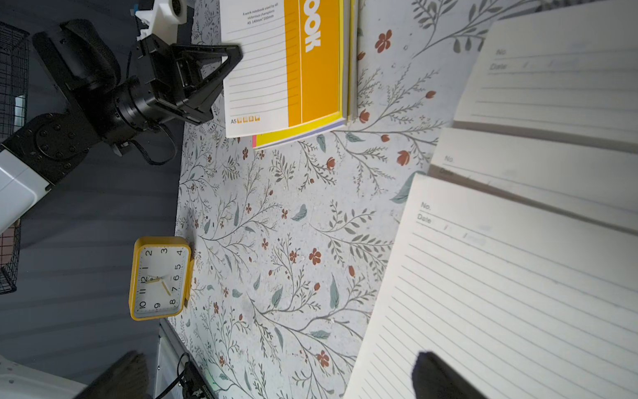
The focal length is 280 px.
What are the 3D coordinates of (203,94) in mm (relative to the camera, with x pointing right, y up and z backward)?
(-130, 109, -297)

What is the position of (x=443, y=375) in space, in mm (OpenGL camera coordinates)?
(35, -47, -84)

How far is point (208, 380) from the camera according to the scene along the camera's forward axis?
1.498 ft

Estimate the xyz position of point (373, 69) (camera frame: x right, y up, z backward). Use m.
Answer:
(0.047, 0.112, -0.267)

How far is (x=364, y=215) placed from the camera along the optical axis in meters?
0.262

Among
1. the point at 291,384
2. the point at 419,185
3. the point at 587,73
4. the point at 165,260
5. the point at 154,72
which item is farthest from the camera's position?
the point at 165,260

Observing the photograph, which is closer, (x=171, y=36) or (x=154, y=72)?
(x=154, y=72)

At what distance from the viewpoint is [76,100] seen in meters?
0.267

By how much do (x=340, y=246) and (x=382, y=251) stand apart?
4.7cm

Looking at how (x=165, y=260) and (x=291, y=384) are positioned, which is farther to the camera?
(x=165, y=260)

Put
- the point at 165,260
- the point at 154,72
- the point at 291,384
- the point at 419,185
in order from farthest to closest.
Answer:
1. the point at 165,260
2. the point at 291,384
3. the point at 154,72
4. the point at 419,185

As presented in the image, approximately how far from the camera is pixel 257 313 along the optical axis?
36.7cm

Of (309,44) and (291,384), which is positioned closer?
(309,44)

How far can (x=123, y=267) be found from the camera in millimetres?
586

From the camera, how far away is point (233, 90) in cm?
31.1

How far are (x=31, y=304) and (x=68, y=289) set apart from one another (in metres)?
0.062

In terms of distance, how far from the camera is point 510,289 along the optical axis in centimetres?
18.7

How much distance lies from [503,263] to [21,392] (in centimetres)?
45.5

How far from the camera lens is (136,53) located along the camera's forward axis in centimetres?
26.9

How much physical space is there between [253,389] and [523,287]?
33.7 cm

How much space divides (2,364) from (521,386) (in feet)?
1.569

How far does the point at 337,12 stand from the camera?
26.0 centimetres

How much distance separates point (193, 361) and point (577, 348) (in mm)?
552
